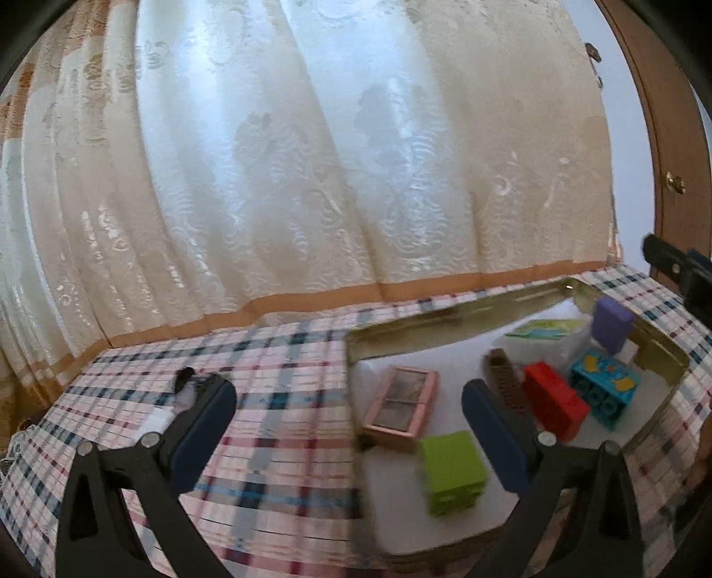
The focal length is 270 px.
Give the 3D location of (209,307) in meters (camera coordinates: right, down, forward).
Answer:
(-0.218, 0.004, 0.389)

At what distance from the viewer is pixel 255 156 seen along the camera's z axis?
306 mm

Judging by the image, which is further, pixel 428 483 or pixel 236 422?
pixel 236 422

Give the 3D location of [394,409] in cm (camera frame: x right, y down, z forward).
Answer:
(3.4, 7.7, 18.5)

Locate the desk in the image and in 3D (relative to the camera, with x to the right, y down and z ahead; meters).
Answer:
[275,363], at (-0.086, 0.071, 0.309)

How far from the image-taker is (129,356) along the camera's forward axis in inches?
15.51

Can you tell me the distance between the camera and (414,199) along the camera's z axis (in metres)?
0.314

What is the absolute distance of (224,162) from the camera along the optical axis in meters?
0.328

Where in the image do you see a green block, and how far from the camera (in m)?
(452,471), 0.116 m

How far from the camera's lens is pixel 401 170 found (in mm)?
297

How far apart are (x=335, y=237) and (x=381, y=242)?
0.062 m

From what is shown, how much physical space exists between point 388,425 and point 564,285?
0.269 meters

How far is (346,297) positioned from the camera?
15.31 inches

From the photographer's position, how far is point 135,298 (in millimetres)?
391

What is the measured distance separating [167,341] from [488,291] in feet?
1.806

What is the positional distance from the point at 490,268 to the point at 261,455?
373mm

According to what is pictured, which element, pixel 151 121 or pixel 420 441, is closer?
pixel 420 441

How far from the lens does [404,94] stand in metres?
0.247

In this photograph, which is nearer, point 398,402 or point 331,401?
point 398,402
